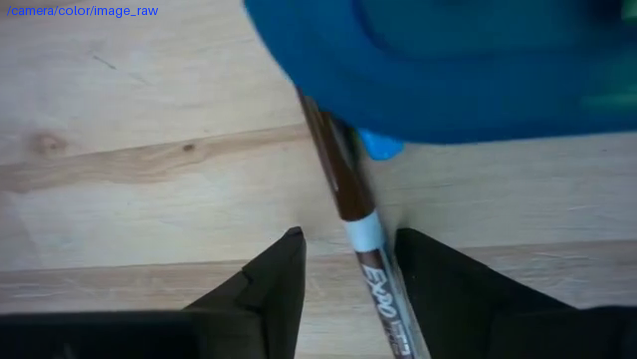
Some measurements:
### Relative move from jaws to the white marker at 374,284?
Right by 0.7cm, down by 1.2cm, back by 0.9cm

